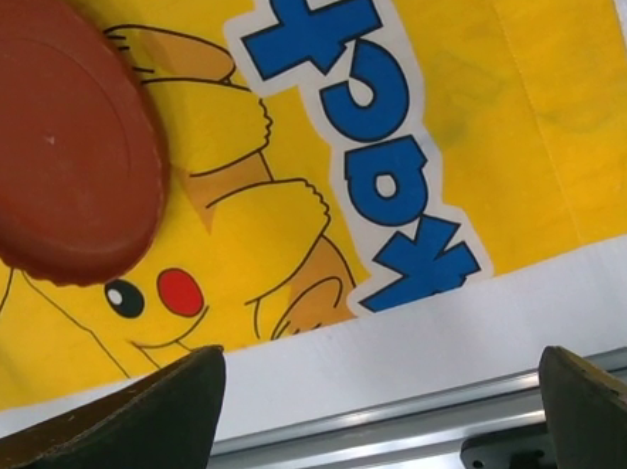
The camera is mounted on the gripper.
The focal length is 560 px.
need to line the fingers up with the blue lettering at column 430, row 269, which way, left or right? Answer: right
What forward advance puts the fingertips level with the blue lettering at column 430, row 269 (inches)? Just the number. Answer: 4.7
